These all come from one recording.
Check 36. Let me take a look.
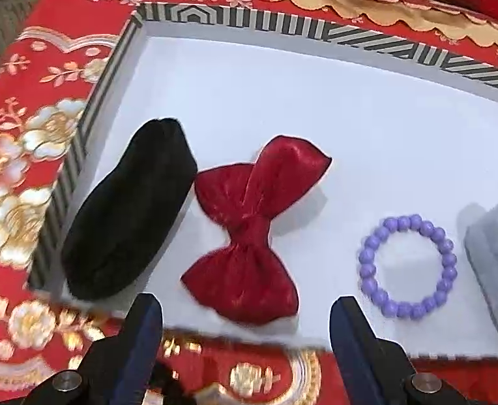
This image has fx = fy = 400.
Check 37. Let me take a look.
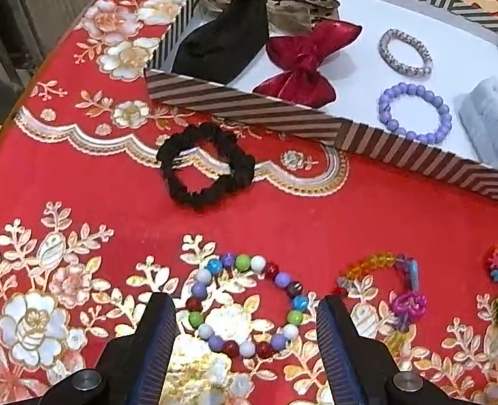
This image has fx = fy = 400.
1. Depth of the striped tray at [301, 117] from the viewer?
10.7 inches
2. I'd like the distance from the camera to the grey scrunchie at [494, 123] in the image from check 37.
10.7 inches
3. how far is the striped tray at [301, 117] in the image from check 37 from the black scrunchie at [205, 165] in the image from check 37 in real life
3.0 inches
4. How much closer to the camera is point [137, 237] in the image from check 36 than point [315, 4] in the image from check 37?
5.2 inches
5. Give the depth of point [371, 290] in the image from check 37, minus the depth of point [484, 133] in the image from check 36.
-1.6 inches
